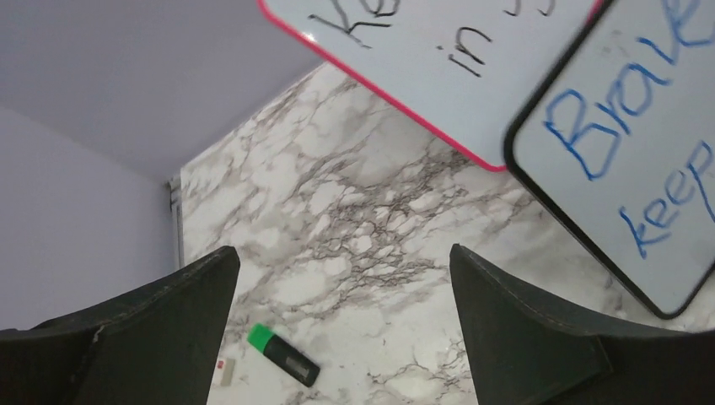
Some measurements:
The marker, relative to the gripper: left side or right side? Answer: left
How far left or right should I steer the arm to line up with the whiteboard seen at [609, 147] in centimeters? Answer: 16.1 right
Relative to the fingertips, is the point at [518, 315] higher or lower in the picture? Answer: lower
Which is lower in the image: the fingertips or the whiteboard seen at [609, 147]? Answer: the fingertips
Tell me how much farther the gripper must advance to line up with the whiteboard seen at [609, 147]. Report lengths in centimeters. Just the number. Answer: 8.9
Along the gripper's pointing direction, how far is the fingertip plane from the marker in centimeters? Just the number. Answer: 5.8
